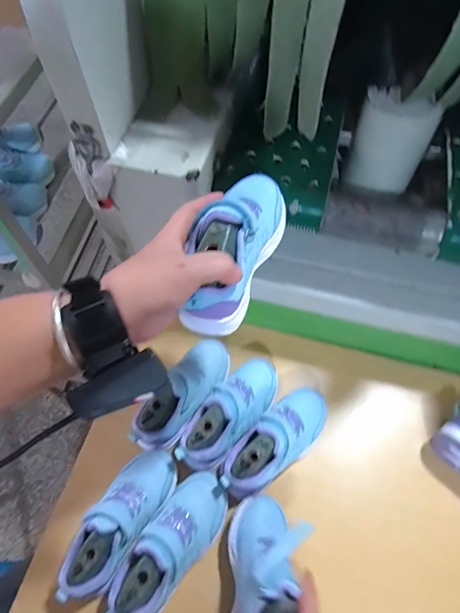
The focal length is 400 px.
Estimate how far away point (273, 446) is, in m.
0.49
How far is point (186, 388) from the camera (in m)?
0.53
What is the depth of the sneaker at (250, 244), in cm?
37.0
